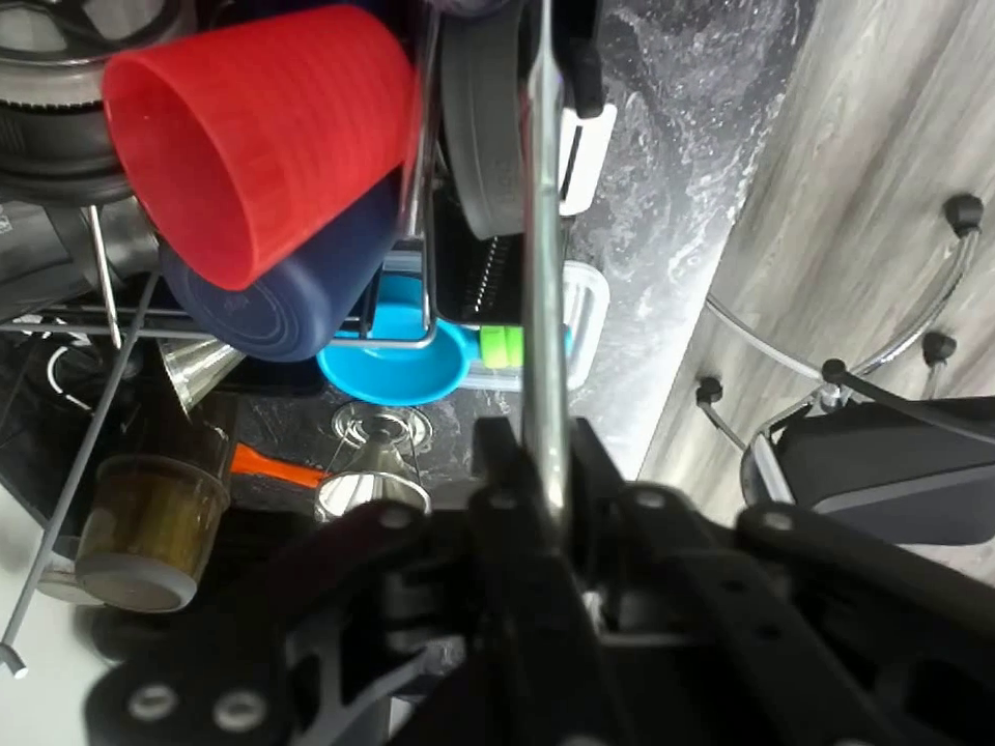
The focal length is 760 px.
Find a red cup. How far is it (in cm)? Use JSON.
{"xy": [257, 107], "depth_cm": 21.7}
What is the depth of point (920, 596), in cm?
10.3
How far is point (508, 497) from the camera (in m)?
0.127
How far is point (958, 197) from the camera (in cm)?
151.8
